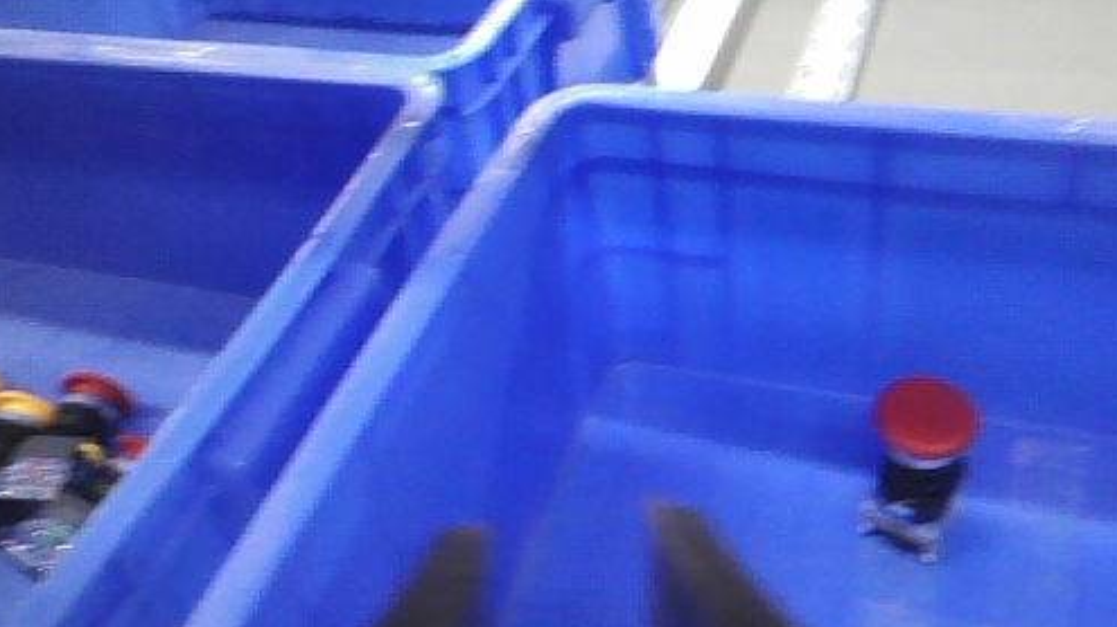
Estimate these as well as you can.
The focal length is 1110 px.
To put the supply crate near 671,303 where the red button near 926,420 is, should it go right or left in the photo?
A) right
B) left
A
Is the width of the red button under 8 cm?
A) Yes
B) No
A
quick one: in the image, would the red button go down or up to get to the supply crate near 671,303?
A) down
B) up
B
